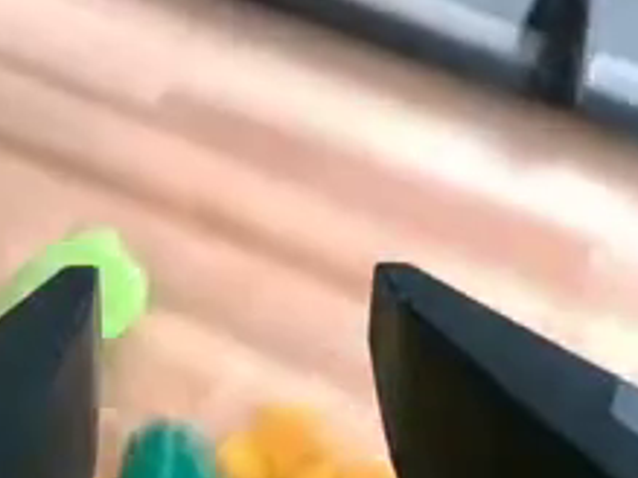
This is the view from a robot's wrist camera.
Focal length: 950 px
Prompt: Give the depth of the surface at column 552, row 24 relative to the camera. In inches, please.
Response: Estimated at 20.1 in.

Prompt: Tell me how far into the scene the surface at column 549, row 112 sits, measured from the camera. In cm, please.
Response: Maybe 51.9 cm.

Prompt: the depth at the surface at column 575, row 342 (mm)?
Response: It's about 467 mm away.

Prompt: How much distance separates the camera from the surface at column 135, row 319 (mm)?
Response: Maybe 411 mm.

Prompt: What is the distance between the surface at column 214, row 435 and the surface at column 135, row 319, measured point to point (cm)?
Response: approx 6.2 cm

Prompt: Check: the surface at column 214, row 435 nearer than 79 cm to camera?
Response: yep

